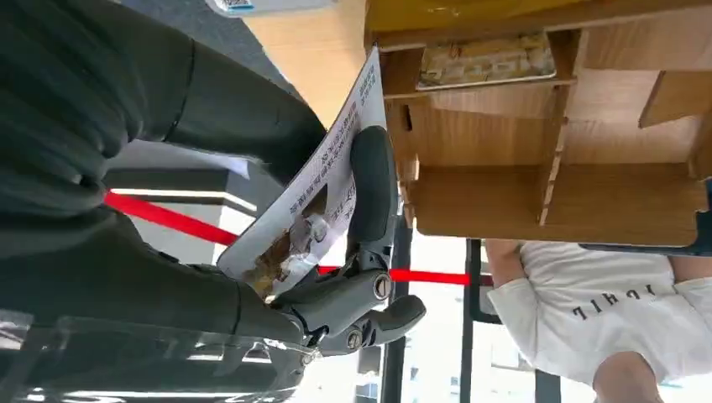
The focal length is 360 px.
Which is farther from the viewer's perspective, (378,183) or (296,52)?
(296,52)

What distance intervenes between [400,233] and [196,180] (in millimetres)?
1795

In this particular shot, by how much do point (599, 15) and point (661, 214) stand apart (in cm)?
17.0

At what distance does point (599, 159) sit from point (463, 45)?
6.67 inches

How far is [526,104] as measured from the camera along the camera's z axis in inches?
8.63

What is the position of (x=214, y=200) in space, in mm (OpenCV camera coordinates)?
(-1119, -31, 2855)

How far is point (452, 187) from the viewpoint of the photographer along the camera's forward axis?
30.3 cm

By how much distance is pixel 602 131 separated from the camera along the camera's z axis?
0.248 metres

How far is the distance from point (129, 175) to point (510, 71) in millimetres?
3397

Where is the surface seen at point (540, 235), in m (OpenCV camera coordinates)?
(0.138, 0.023, 0.271)

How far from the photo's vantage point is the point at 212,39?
143.8 cm

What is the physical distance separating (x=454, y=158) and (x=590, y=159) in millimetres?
100

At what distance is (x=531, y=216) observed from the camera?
0.277m

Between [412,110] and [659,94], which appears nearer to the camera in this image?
[659,94]

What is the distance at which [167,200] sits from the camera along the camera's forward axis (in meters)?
2.905

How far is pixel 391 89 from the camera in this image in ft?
0.682

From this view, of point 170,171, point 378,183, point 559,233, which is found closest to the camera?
point 378,183

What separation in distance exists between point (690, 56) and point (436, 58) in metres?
0.131

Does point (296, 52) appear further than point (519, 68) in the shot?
Yes

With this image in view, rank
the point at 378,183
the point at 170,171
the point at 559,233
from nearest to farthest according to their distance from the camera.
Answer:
the point at 378,183, the point at 559,233, the point at 170,171

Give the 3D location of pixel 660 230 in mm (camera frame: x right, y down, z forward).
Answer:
(210, 18, 249)

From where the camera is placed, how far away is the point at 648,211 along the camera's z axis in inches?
10.01

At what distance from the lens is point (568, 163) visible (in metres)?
0.279
